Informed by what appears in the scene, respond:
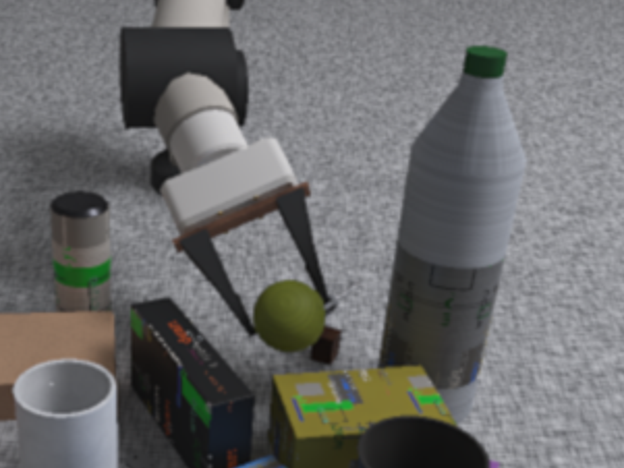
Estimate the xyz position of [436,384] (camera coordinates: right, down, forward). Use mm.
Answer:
(104, 126, 811)

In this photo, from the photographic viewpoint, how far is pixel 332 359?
0.904m

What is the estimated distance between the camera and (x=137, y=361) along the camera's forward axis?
814 mm

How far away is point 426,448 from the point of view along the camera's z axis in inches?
27.47

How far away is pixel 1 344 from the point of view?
0.816m

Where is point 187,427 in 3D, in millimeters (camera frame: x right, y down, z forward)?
(-96, 149, 734)

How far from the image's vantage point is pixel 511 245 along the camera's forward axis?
3.860 ft

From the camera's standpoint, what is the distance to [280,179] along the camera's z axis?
848 millimetres

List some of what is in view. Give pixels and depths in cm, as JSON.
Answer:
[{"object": "cup", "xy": [423, 466], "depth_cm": 70.2}, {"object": "box", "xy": [189, 390], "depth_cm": 71.7}]

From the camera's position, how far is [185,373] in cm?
72.0

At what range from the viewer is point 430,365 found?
2.636 ft
